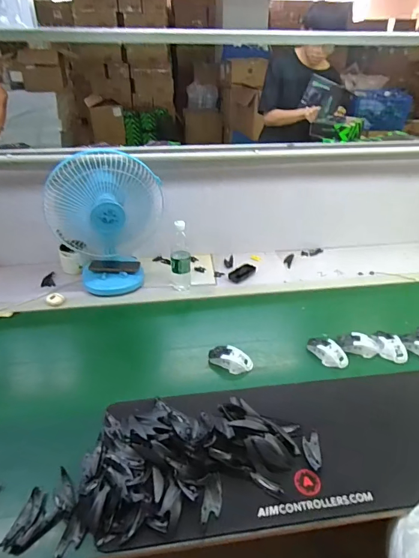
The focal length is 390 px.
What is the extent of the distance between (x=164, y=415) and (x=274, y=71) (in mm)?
1868

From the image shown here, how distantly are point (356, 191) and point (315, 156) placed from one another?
0.920ft

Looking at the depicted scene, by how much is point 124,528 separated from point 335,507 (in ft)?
1.24

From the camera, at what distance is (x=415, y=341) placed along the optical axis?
104.3 cm

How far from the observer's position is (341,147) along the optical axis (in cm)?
148.3

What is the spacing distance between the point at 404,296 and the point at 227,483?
93.6cm

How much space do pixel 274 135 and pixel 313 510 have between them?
6.187ft

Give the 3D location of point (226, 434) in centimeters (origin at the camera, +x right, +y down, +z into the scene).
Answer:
(3.4, 30.7, 77.2)

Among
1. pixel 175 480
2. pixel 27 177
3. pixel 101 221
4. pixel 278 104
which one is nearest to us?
pixel 175 480

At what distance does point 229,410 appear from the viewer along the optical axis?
33.00 inches

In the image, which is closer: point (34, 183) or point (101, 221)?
point (101, 221)

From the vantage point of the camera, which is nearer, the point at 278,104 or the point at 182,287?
the point at 182,287

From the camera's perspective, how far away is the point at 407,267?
1.44 metres

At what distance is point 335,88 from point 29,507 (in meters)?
1.81

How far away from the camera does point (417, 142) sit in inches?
58.68

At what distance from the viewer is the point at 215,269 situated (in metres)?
1.40

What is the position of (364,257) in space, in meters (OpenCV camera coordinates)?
(0.597, -0.085, 1.504)

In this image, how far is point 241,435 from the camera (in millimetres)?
779

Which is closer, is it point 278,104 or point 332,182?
point 332,182

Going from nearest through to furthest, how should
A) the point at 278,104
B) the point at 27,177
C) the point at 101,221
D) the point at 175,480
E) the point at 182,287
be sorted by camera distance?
the point at 175,480, the point at 101,221, the point at 182,287, the point at 27,177, the point at 278,104

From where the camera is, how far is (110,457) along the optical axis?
742mm

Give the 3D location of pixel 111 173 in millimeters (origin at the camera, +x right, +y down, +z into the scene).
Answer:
(-284, -309, 1136)

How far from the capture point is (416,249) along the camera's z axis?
61.32 inches
